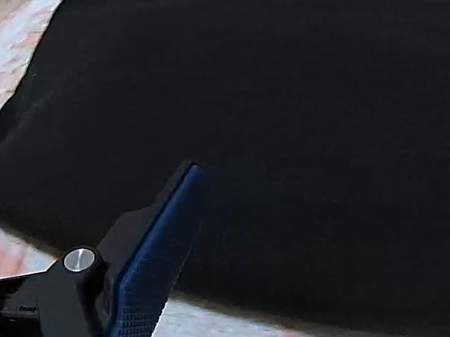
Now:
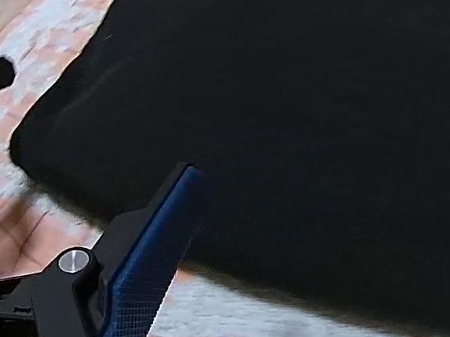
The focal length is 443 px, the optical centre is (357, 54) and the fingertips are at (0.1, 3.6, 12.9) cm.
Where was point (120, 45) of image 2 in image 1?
[45, 82]
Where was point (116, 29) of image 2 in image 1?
[41, 67]
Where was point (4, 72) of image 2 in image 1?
out of view
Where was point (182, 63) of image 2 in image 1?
[93, 92]
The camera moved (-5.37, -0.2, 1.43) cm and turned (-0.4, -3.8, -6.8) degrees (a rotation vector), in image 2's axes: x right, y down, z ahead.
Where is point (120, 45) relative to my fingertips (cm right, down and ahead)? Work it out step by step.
Same point in image 1: (45, 82)
Lens distortion: too large to triangulate
Estimated depth ≈ 27.3 cm
Right of the camera ≈ -16.2 cm
Down from the camera ≈ -0.6 cm
Offset = (right, down, depth) − fingertips = (-16.2, -0.6, 27.3) − (0.1, 3.6, 12.9) = (-16.3, -4.2, 14.4) cm
Between the fingers? no
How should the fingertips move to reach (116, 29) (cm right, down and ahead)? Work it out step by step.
Same point in image 1: (41, 67)
Lens distortion: too large to triangulate
Estimated depth ≈ 28.8 cm
Right of the camera ≈ -17.5 cm
Down from the camera ≈ -1.8 cm
Offset = (right, down, depth) − fingertips = (-17.5, -1.8, 28.8) − (0.1, 3.6, 12.9) = (-17.6, -5.4, 15.9) cm
Between the fingers? no
